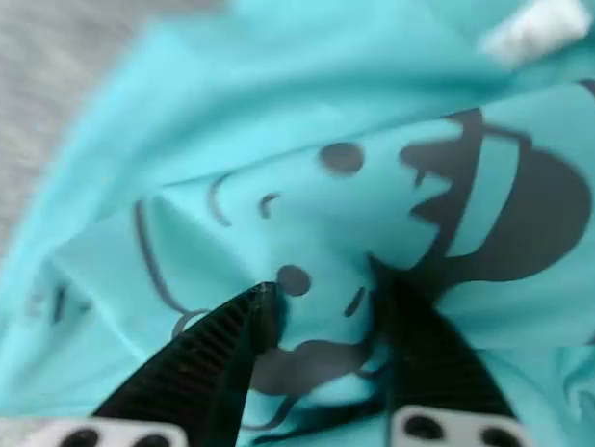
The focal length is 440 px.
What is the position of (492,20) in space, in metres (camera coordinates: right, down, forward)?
(0.044, -0.045, 0.098)

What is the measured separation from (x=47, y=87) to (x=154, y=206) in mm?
40

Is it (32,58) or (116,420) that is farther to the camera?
(32,58)

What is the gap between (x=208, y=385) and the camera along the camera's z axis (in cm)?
9.0

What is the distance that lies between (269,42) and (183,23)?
0.022 m

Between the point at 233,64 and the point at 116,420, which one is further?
the point at 233,64

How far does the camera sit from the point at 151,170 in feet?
0.377

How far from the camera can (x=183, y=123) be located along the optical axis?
0.358 ft

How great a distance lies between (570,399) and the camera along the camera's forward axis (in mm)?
122

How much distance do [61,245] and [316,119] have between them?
0.079m

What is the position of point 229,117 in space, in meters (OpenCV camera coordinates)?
(-0.017, -0.026, 0.109)

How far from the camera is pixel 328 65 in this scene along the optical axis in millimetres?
101

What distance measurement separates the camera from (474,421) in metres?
0.076

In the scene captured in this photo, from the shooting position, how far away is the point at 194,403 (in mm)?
86

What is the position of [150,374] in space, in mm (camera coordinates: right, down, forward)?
(-31, 32, 92)

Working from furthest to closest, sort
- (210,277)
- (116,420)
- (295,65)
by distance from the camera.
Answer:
(210,277), (295,65), (116,420)

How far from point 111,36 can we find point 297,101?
4.9 cm

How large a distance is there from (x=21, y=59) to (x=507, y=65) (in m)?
0.118

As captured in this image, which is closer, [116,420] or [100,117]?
[116,420]

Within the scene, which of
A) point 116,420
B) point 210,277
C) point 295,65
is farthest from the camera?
point 210,277

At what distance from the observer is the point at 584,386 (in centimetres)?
12.0

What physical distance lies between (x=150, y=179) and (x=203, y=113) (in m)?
0.024

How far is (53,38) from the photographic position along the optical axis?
4.23 inches
